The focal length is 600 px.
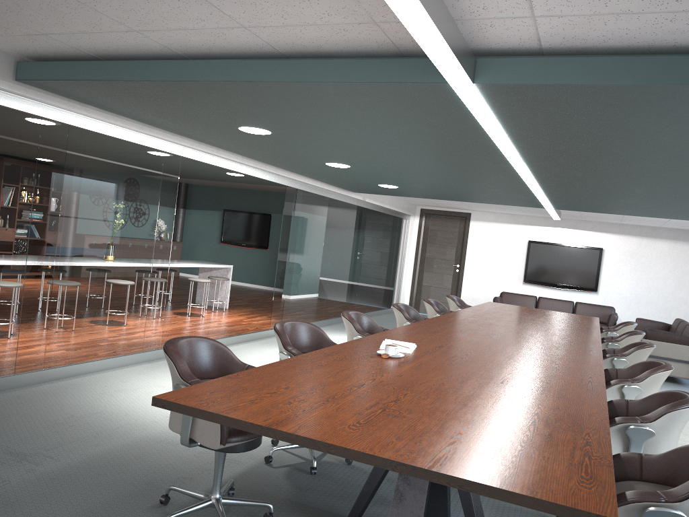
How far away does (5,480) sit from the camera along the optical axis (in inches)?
108

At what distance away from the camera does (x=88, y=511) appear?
2554 mm

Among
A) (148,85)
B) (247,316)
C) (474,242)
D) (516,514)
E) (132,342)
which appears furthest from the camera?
(474,242)

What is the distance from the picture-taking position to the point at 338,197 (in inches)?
345

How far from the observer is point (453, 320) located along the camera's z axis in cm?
520

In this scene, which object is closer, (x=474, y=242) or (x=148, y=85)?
(x=148, y=85)

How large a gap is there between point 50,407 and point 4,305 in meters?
0.77

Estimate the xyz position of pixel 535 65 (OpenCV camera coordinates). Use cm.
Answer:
(81, -82, 253)

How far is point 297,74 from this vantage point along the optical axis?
9.73ft

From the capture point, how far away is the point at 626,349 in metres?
4.99

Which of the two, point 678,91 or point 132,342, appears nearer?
point 678,91

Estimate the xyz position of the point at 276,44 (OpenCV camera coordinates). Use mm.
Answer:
(-330, -1046, 2911)

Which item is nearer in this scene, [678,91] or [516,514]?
[678,91]

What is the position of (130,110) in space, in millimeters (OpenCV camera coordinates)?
(-1540, -1066, 4289)

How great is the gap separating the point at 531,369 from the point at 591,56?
1.64 meters

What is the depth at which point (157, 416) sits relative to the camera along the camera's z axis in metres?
3.90

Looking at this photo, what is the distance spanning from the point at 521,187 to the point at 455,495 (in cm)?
366

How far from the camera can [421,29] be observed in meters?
2.02

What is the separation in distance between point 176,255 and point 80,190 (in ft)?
32.1

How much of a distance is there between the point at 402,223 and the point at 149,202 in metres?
7.20

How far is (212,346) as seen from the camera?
277 cm

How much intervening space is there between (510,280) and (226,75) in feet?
30.5

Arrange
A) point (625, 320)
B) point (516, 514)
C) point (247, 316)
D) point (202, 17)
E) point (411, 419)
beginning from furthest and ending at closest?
point (625, 320) > point (247, 316) > point (516, 514) > point (202, 17) > point (411, 419)
